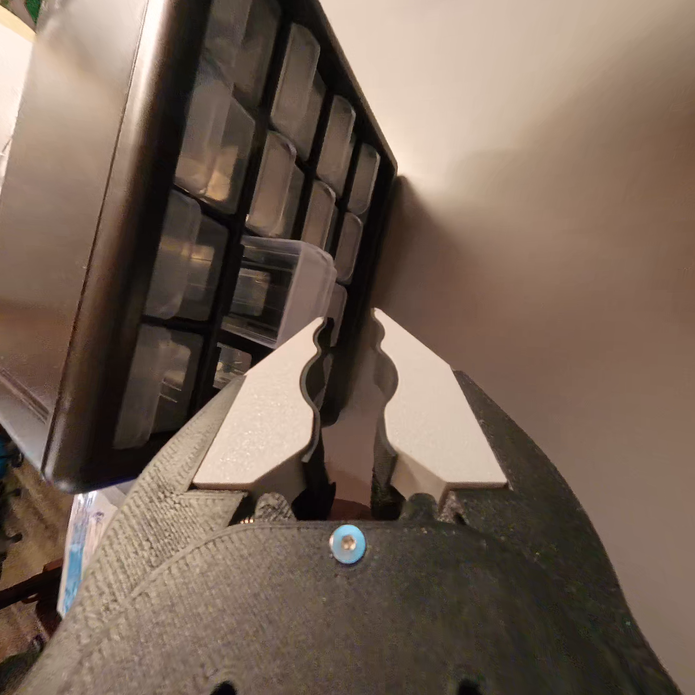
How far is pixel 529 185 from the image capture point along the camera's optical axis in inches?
9.33

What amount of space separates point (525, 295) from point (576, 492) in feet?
0.481

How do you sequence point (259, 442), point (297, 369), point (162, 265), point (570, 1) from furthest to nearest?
point (570, 1), point (162, 265), point (297, 369), point (259, 442)

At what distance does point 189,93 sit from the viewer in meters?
0.116

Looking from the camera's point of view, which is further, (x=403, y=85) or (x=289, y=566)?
(x=403, y=85)

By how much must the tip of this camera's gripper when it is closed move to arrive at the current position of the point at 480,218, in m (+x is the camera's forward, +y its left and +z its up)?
(0.100, -0.115, 0.095)

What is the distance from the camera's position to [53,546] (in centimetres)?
237.5

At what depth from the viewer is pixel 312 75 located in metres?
0.171

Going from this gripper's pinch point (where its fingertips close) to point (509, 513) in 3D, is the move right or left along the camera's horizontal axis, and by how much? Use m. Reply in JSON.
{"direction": "right", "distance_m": 0.032}

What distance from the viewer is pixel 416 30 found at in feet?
0.980

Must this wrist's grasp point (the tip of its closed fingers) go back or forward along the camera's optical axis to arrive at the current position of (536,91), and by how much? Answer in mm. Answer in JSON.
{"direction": "forward", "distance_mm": 89}

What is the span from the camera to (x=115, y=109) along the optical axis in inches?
4.49

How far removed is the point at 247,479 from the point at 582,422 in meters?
0.237

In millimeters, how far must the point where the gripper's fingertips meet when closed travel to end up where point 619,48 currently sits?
297

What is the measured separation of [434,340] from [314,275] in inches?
5.48

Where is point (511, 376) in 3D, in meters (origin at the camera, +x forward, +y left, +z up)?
(0.230, -0.129, -0.023)

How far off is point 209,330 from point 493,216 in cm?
24.1

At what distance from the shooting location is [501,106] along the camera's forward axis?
0.253 meters

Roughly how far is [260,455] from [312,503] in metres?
0.248

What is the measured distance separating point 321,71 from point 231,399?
0.718ft

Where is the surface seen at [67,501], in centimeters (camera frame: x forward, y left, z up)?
(232.6, 223.4, -123.2)

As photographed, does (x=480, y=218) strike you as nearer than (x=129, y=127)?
No

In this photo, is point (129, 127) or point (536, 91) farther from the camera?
point (536, 91)

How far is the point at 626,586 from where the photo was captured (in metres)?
0.188

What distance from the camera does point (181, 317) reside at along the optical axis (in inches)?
5.77

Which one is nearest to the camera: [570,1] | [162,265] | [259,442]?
[259,442]

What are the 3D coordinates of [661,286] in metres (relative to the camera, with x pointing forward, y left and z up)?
(0.194, -0.209, 0.041)
